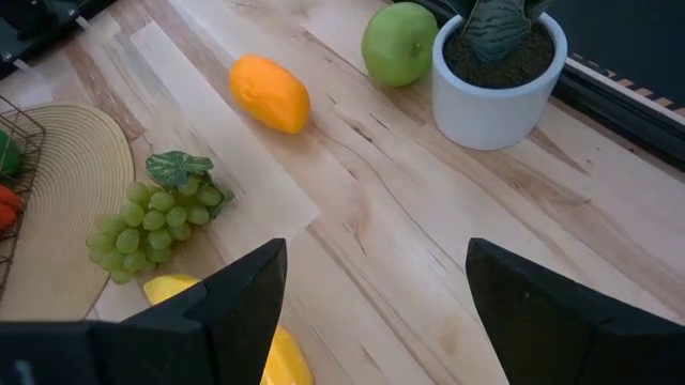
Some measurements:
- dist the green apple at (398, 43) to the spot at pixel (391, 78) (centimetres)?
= 3.3
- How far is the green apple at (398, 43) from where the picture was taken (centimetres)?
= 30.4
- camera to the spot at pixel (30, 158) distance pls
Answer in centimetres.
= 42.8
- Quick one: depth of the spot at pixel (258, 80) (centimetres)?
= 32.9
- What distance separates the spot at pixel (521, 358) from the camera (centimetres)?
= 7.9
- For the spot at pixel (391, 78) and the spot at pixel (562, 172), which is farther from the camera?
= spot at pixel (391, 78)
